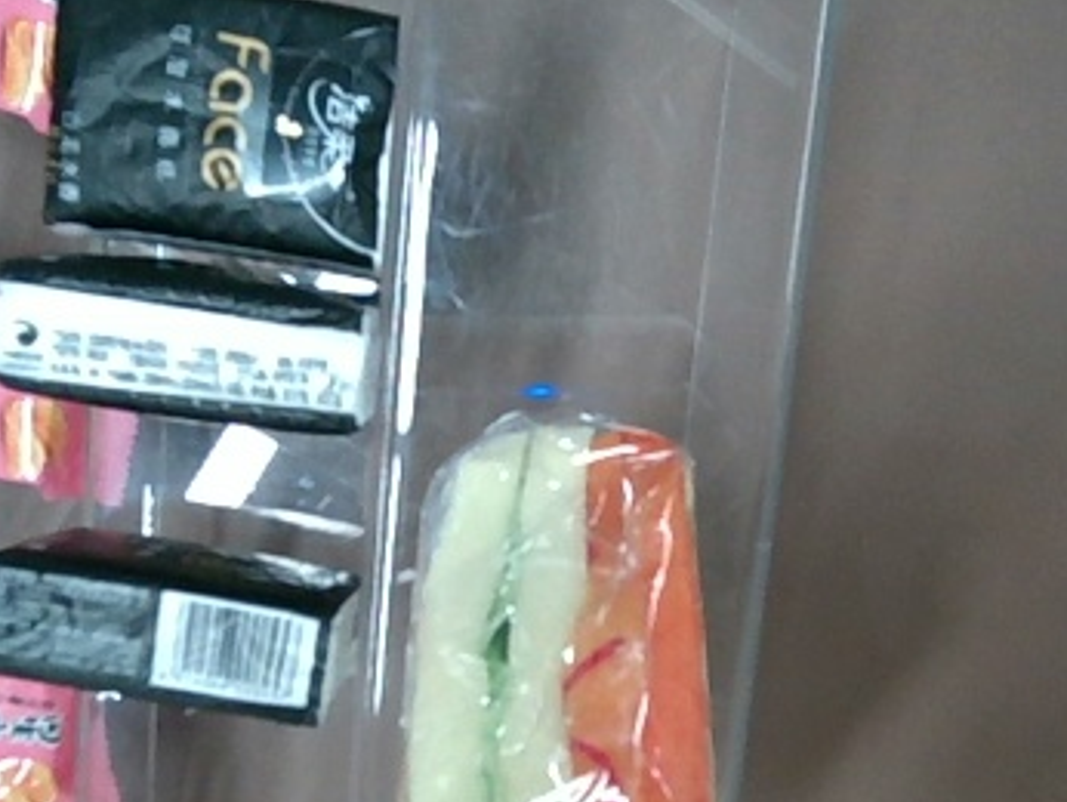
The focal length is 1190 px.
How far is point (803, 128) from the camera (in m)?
0.357
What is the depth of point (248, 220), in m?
0.246
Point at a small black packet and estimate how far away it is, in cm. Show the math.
Position in the image: (220, 118)
Edge pixels: (55, 91), (384, 139)
Size in pixels = sqrt((384 - 55)^2 + (139 - 91)^2) = 332 px
Actual size: about 6.8 cm
Distance from the camera = focal length * actual size / size in pixels = 1190 * 6.8 / 332 = 24.4 cm
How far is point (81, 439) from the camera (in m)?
0.319
